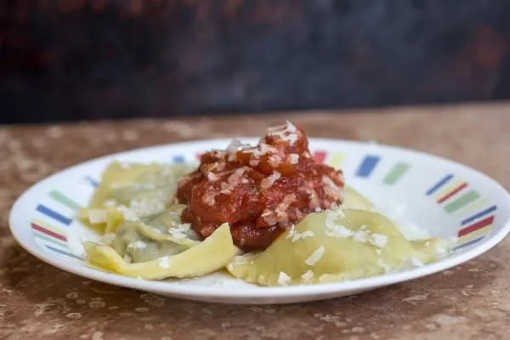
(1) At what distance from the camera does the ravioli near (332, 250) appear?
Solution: 54.0 cm
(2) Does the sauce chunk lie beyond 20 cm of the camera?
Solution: Yes
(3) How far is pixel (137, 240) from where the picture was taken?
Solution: 56.5 cm
